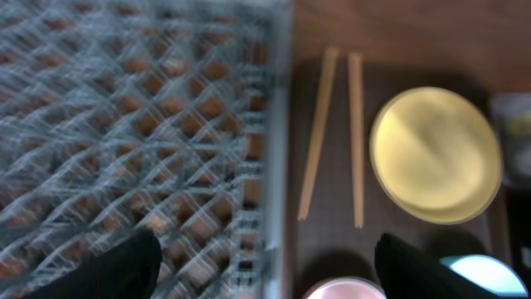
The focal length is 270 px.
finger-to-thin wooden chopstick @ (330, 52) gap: 36.7 centimetres.
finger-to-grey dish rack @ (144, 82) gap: 33.2 centimetres.
